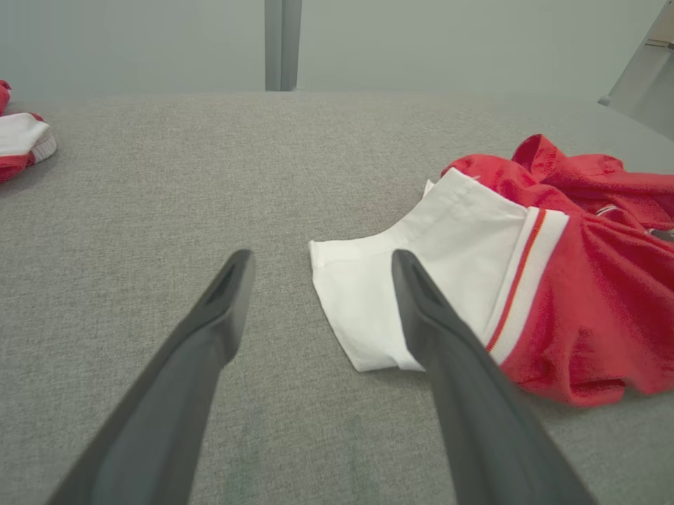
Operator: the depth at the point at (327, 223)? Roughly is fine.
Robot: about 25 centimeters
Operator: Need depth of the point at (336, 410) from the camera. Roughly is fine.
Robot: about 17 centimeters
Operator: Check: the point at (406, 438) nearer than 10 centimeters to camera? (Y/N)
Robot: N
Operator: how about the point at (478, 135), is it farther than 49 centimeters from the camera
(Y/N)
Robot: N
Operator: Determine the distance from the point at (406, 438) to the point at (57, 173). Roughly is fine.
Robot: about 30 centimeters
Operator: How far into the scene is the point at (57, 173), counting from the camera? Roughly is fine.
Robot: about 24 centimeters
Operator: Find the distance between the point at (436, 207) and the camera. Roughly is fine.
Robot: about 21 centimeters
